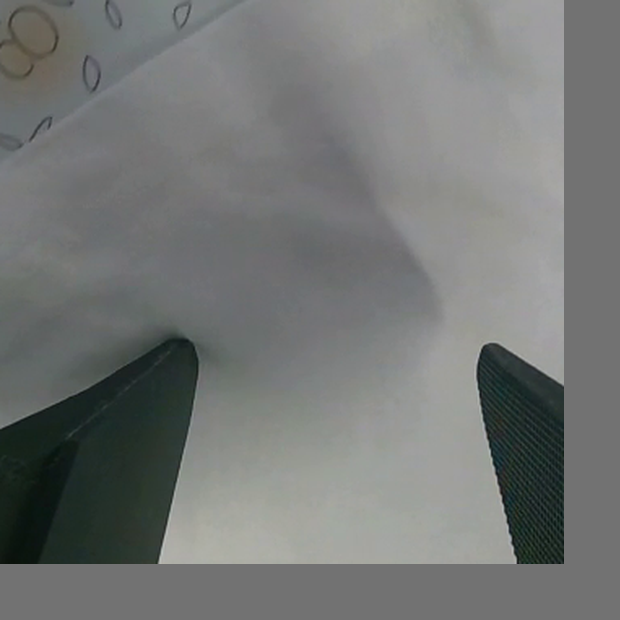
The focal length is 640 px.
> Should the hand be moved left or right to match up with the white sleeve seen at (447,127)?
right
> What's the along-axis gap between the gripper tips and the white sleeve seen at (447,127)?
about 4.2 centimetres
